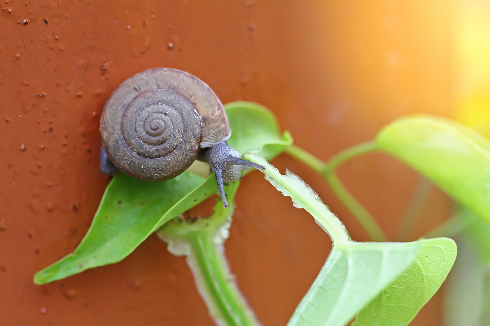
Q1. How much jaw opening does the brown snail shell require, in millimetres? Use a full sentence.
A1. Width-wise, the brown snail shell comes in at 28 mm.

